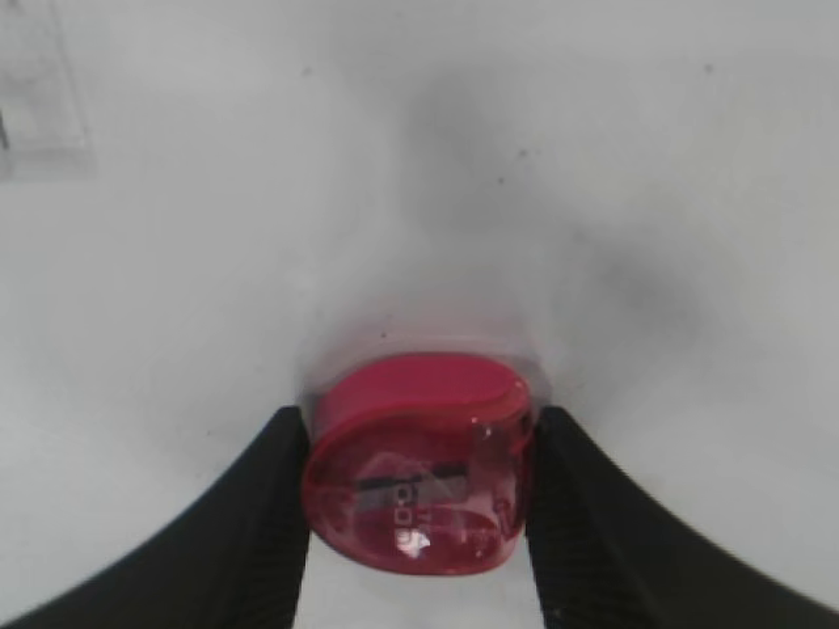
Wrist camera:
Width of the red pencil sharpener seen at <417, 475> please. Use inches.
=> 1.5 in
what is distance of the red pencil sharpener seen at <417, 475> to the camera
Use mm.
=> 108 mm
